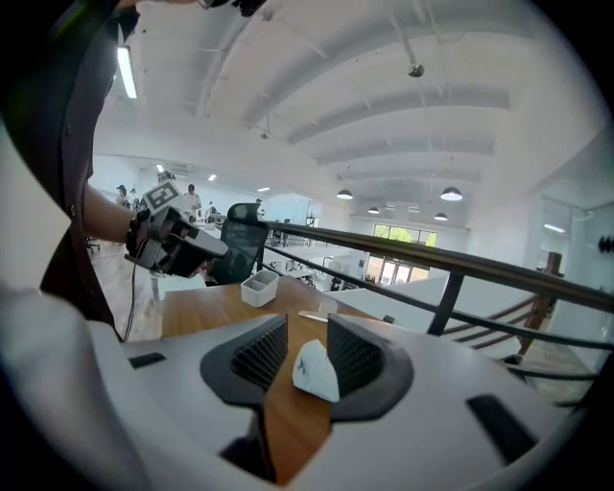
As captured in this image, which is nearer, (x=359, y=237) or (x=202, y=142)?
(x=359, y=237)

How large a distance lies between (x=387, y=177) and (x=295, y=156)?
3357mm

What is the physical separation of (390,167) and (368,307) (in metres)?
4.605

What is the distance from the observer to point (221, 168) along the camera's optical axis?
3.456m

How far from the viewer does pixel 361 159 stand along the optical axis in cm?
428.5

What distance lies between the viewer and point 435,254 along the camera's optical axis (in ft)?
1.445

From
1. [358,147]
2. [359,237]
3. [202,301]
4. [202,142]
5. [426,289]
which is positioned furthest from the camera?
[358,147]

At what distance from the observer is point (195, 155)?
2886mm

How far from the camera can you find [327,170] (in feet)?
18.625

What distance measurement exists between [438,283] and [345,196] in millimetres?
3775

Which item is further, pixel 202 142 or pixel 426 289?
pixel 202 142

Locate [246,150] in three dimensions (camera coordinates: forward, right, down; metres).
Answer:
(3.629, -1.770, -2.714)

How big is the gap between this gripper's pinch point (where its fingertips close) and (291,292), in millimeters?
533

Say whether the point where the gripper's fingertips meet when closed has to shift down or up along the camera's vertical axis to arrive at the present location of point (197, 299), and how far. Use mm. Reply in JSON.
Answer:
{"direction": "down", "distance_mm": 146}

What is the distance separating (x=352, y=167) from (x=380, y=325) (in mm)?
5915

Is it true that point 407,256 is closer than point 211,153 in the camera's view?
Yes

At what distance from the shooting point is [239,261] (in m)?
1.048

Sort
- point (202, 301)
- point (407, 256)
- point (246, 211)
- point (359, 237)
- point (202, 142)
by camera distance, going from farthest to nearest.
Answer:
point (202, 142) > point (246, 211) > point (359, 237) > point (407, 256) > point (202, 301)

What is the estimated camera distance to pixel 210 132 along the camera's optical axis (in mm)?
2823

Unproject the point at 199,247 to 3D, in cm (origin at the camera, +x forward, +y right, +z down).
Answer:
(21.3, -18.3, 0.9)

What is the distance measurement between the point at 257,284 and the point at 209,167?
14.102 feet

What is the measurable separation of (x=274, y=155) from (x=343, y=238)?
463.9cm

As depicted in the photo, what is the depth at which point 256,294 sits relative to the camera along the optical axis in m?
0.450

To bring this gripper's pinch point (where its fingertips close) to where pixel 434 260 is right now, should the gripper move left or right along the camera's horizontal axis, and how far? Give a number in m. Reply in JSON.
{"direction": "right", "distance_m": 0.494}

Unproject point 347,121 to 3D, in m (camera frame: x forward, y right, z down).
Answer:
(2.784, 0.987, -2.904)

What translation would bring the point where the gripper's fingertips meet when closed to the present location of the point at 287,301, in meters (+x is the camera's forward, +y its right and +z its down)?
(0.422, -0.067, 0.174)

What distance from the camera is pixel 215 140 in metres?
3.009
